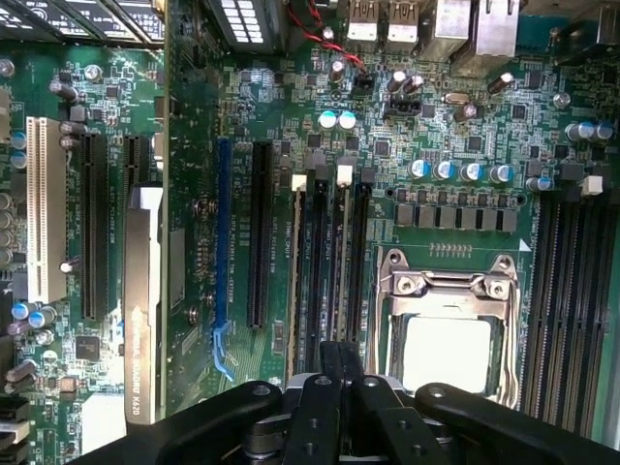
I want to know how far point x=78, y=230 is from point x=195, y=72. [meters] 0.105 metres
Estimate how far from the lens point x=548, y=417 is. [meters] 0.199 metres
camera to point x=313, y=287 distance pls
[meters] 0.189 metres
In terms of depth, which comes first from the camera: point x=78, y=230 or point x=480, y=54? point x=480, y=54
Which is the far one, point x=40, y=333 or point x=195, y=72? point x=40, y=333
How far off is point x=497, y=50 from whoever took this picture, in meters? 0.155 metres
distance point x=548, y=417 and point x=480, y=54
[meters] 0.184 metres
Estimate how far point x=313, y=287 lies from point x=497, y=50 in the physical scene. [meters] 0.131 metres
